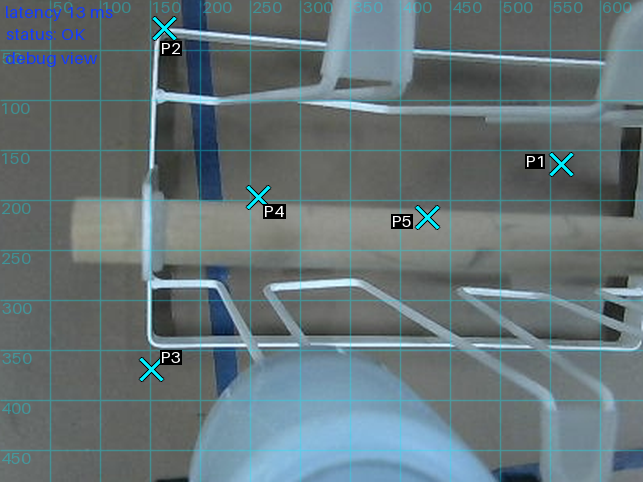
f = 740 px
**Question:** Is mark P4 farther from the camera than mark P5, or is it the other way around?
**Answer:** mark P4

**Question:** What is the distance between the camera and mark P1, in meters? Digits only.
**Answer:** 0.349

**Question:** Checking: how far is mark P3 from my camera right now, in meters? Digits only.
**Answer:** 0.322

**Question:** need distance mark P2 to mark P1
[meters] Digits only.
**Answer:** 0.189

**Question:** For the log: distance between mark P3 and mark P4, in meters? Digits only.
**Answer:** 0.089

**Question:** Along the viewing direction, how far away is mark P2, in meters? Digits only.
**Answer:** 0.304

